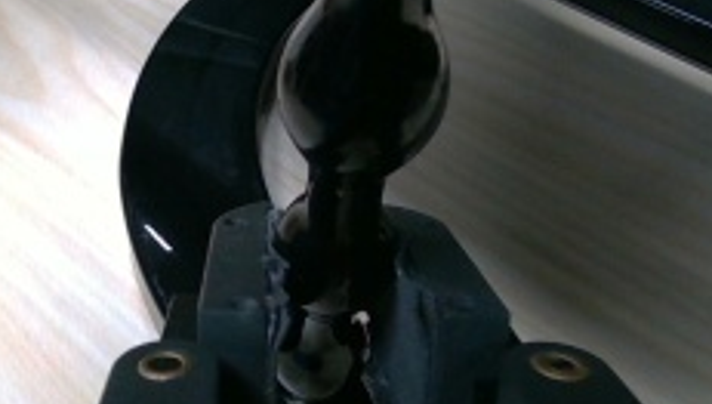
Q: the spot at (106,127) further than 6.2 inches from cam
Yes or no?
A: Yes.
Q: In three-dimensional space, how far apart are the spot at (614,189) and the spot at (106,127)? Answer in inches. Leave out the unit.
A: 6.2
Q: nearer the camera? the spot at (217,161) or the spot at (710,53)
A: spot at (217,161)
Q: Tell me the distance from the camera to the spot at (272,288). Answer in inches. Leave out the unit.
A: 3.3
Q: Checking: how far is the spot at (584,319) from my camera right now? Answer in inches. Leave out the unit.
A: 7.2
